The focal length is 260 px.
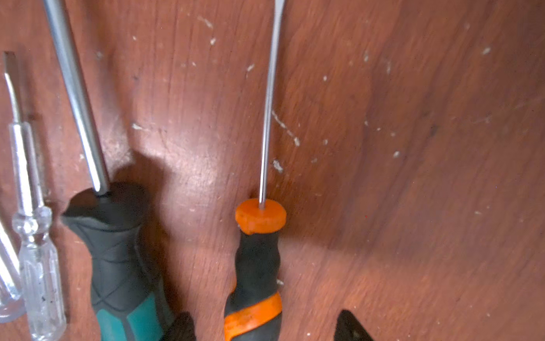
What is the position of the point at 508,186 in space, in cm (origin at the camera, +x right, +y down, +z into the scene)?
(9.5, 0.6, 10.6)

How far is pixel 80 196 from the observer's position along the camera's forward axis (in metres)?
0.094

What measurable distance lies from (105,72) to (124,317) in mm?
85

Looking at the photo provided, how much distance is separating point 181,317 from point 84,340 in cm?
9.4

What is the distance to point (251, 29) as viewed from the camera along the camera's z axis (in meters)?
0.088

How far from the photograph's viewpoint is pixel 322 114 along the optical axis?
0.319ft

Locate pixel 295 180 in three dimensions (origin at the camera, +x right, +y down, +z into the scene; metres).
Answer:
(0.009, 0.004, 0.106)

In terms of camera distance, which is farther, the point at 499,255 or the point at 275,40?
the point at 499,255

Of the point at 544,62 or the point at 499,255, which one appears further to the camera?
the point at 499,255

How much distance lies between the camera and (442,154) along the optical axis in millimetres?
102

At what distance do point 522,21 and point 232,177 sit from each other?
0.359 feet

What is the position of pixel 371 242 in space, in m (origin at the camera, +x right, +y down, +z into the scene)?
(0.044, 0.030, 0.116)

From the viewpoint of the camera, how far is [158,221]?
4.46 inches

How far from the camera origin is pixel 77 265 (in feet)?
0.394

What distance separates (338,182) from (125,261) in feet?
0.286

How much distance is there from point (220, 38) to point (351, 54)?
1.74 inches

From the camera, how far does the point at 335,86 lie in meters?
0.094

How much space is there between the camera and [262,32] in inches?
3.47

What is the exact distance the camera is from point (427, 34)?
3.47 inches

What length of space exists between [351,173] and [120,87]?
0.297ft
